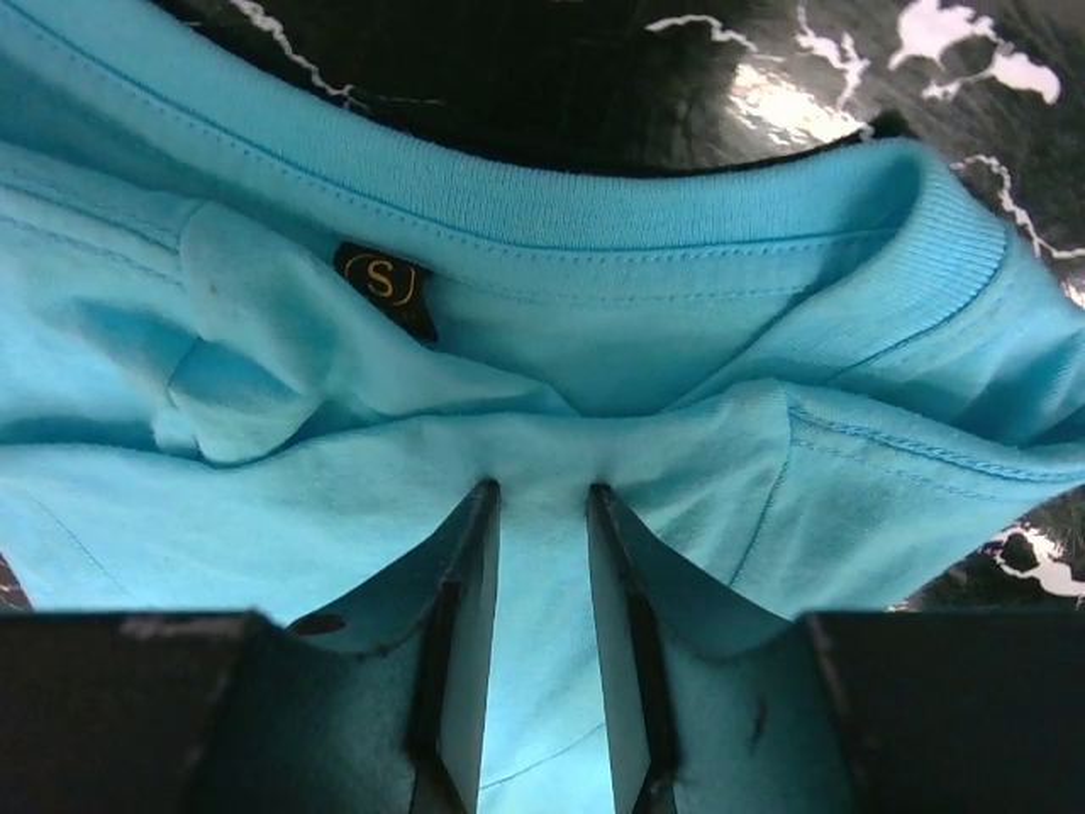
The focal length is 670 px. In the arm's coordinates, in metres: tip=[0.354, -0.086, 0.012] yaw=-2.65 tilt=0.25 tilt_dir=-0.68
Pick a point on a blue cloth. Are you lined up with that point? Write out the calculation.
Blue cloth: pixel (811, 360)
Where the gripper would land: (541, 500)
Gap right in the picture: about 0.049 m
Gap up in the picture: about 0.042 m
Picture right, in the arm's axes = (cos(yaw), sin(yaw)) = (cos(-2.65), sin(-2.65)) = (-0.882, -0.472)
Picture up, in the arm's axes = (-sin(yaw), cos(yaw)) = (0.472, -0.882)
Move = gap right * picture right + gap up * picture up = 0.049 * (-0.882, -0.472) + 0.042 * (0.472, -0.882) = (-0.023, -0.060) m
Target = tip + move = (0.354, -0.086) + (-0.023, -0.060) = (0.331, -0.146) m
Length of the move = sqrt((-0.023)^2 + (-0.060)^2) = 0.064 m
Lined up (within 0.02 m)? 0.064 >= 0.02, so no
